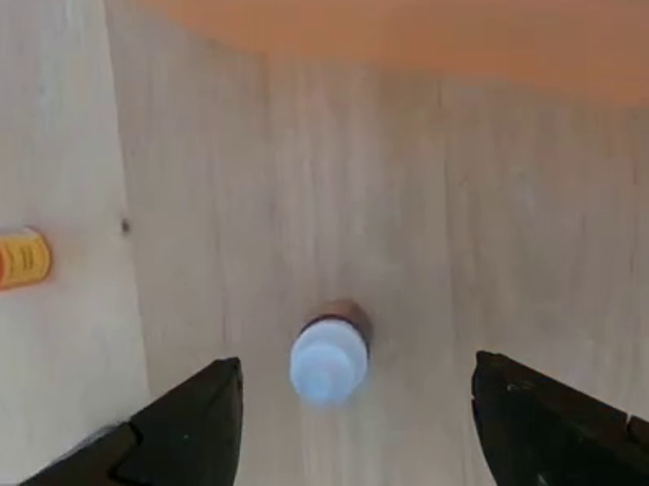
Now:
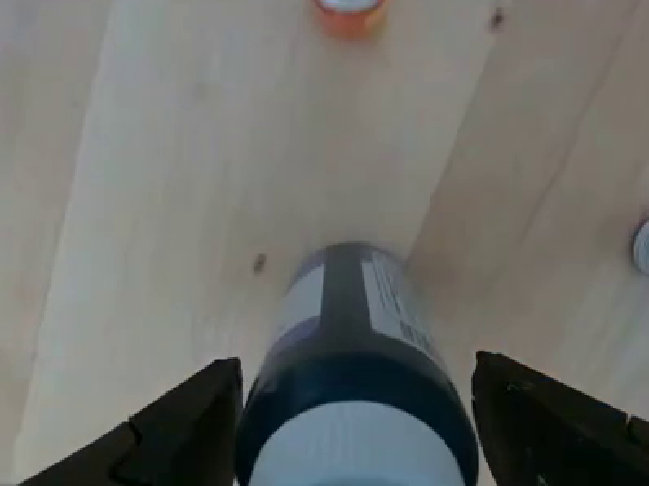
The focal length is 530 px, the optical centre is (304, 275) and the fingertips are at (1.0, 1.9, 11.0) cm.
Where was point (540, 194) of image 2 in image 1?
[222, 334]
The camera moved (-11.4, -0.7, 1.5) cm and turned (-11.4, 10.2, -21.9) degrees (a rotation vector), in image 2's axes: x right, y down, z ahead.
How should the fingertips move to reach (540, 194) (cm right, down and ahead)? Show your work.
Match in image 1: (222, 334)
Lens distortion: small
Without the rotation = (222, 334) rotated by (11.4, -10.2, 21.9) degrees = (126, 176)
Shift in x = 126 - 540 = -414 px
Pixels from centre = 126 - 304 = -178 px
Depth = (focal length * move right - pixels from centre * move ahead) / shift = (530 * (-11.4) - (-178) * 1.5) / (-414) = (-6042 - (-267)) / (-414) = -5775 / (-414) = 13.9 cm
Right of the camera = (x - centre x) * depth / focal length = (540 - 304) * 13.9 / 530 = 6.2 cm
Down from the camera = (y - centre y) * depth / focal length = (194 - 275) * 13.9 / 530 = -2.1 cm
Offset = (right, down, depth) - fingertips = (6.2, -2.1, 13.9) - (1.0, 1.9, 11.0) = (5.2, -4.0, 2.9) cm
Between the fingers? no
